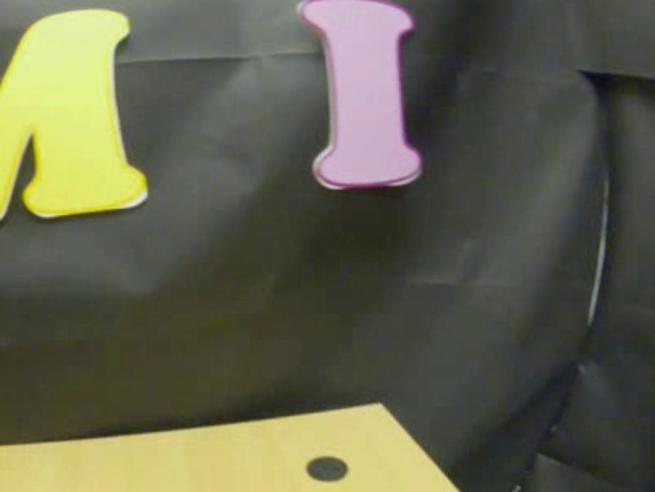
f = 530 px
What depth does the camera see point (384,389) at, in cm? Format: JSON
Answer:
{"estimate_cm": 79.8}
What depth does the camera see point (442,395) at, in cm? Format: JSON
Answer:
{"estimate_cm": 81.7}
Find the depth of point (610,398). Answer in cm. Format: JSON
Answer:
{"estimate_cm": 82.4}
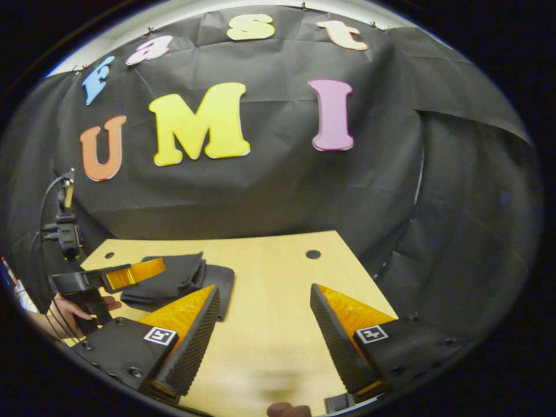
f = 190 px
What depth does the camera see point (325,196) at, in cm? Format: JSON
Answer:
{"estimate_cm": 70.1}
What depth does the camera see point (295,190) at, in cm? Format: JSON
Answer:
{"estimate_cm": 66.4}
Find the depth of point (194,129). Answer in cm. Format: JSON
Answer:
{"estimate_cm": 52.4}
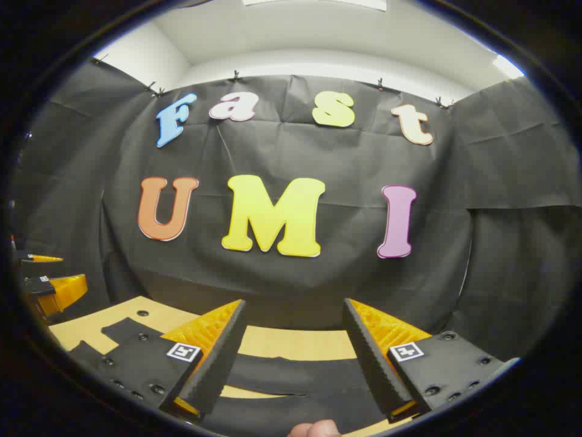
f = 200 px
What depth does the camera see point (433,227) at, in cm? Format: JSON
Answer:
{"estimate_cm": 67.6}
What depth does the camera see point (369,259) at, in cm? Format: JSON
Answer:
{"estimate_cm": 65.0}
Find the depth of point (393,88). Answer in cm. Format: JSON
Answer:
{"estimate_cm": 77.8}
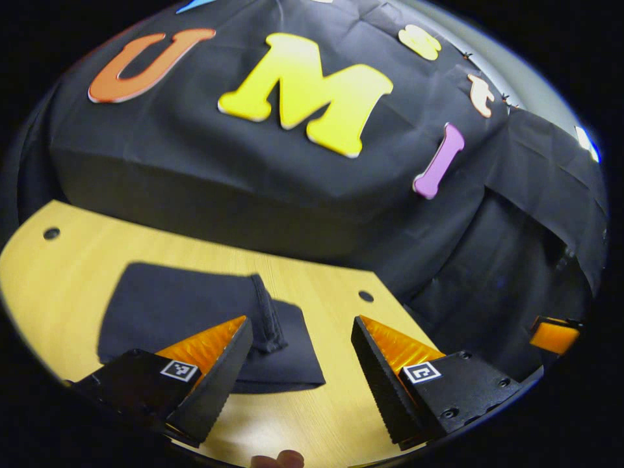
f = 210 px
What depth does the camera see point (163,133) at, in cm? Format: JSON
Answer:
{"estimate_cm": 31.4}
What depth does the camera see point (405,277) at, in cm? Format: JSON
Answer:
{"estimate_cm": 86.9}
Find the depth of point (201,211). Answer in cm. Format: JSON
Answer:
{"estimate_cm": 44.2}
